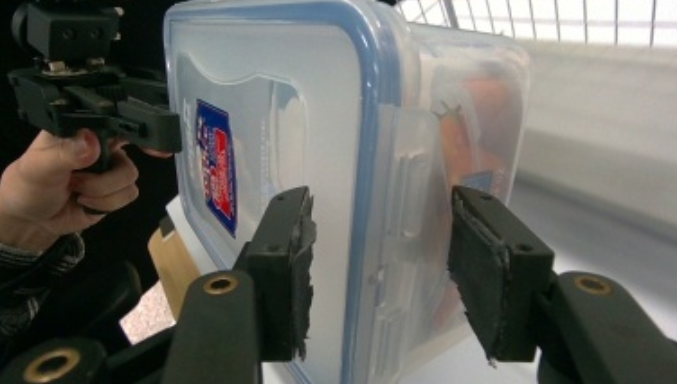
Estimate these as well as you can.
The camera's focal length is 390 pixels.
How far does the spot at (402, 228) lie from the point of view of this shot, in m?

approximately 0.10 m

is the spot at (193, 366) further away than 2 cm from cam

yes

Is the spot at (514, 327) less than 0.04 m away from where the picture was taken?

no

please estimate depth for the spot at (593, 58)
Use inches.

approximately 13 in

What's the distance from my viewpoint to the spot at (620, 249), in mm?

approximately 233 mm

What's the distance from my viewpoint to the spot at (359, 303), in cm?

approximately 10 cm

